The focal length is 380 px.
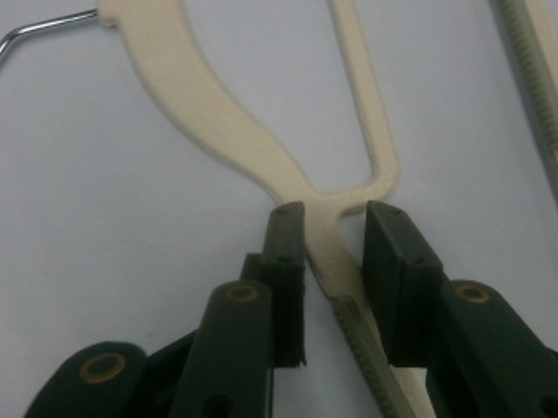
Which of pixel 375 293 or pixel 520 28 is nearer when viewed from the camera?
pixel 375 293

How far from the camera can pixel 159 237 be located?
0.336 ft

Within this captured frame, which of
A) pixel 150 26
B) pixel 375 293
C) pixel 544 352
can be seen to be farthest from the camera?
pixel 150 26

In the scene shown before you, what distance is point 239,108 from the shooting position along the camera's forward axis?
0.345ft

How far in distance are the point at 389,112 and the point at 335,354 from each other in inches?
2.68

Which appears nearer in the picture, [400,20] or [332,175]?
[332,175]

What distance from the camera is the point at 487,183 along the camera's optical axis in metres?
0.104

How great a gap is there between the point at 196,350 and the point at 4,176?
105 mm

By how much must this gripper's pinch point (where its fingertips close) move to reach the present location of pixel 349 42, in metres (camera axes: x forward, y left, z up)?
(0.013, -0.009, 0.062)

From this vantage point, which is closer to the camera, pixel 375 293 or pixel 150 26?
pixel 375 293

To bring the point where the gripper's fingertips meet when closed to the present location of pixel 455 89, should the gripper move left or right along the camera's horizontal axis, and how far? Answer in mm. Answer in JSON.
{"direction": "right", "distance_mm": 38}

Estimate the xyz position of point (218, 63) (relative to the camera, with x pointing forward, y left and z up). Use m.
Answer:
(0.126, 0.020, 0.048)

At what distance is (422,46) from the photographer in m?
0.126

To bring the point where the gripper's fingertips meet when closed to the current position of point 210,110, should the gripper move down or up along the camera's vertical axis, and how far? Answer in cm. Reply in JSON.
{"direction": "up", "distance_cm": 3.3}

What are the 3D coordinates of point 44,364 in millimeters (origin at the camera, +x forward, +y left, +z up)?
(116, 70, -47)

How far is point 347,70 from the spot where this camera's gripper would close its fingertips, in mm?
55

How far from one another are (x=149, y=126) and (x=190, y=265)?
39 millimetres

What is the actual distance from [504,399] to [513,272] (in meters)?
0.065

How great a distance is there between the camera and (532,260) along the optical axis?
10.0 cm

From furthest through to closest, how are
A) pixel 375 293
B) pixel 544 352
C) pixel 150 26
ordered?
pixel 150 26, pixel 375 293, pixel 544 352

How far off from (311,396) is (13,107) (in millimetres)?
126

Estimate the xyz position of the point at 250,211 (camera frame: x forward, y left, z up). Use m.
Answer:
(0.101, 0.007, -0.001)

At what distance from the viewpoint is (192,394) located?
48 mm

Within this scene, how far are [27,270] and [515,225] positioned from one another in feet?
0.477

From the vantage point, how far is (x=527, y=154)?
0.344 feet

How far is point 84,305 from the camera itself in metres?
0.118

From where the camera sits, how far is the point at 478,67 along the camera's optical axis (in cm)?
12.5
